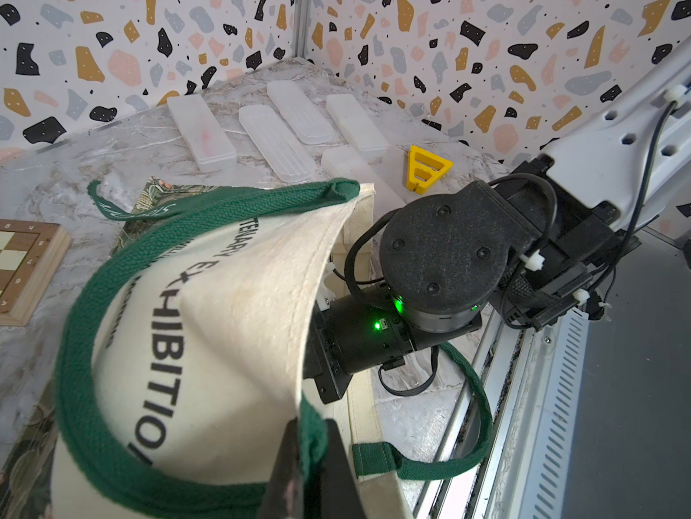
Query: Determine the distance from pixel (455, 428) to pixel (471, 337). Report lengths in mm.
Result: Straight line: 125 millimeters.
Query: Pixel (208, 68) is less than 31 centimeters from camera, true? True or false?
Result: false
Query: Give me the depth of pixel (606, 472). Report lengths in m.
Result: Looks like 0.372 meters.
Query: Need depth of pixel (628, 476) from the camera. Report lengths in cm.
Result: Roughly 37.6 centimeters from the viewpoint.
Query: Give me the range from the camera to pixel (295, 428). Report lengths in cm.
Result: Looks like 8.5 centimeters.
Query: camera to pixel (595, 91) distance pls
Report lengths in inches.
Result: Maybe 24.5 inches.
